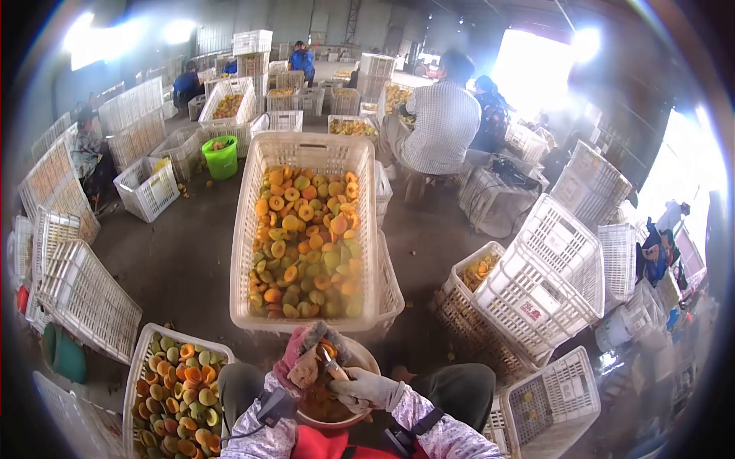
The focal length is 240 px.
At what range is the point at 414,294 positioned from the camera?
3.302 feet

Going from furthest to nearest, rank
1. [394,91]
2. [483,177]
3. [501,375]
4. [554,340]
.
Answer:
[394,91] > [483,177] > [501,375] > [554,340]

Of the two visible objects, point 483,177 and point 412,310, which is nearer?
point 412,310

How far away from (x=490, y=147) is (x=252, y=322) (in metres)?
1.889

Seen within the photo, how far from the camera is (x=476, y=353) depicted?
30.34 inches

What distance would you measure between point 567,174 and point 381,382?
1.959 metres

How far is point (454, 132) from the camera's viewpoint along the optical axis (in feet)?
3.350

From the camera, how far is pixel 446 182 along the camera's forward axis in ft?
5.395

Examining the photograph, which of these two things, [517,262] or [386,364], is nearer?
[517,262]

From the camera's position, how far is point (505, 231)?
134.5 centimetres

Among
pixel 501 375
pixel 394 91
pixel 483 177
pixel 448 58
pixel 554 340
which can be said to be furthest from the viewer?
pixel 394 91

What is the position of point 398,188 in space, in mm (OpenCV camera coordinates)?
(220, -361, 1553)

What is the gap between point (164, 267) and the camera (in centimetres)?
84.6

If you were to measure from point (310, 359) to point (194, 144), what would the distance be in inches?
71.11

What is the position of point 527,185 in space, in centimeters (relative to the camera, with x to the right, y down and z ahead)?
(100.2, -35.3, 118.8)

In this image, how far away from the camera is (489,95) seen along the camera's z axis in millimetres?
1552

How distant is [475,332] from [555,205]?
599 mm

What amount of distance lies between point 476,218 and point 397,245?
547 mm

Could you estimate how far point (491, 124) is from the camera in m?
1.547

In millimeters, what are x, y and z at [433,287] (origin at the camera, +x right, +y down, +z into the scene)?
(296, 202, 1002)

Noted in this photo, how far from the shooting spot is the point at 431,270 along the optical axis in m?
1.084

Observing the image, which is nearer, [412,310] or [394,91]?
[412,310]

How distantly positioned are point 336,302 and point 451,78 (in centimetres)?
115.4
